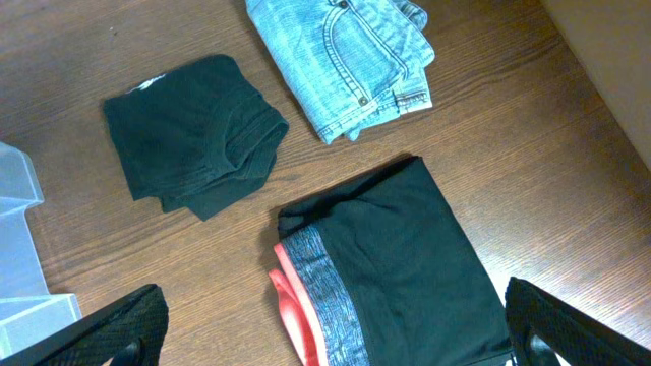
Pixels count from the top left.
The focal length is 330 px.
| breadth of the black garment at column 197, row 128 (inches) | 6 |
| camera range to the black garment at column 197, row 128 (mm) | 338 |
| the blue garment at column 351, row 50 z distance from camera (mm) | 351 |
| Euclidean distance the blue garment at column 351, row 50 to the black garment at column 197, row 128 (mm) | 181 |
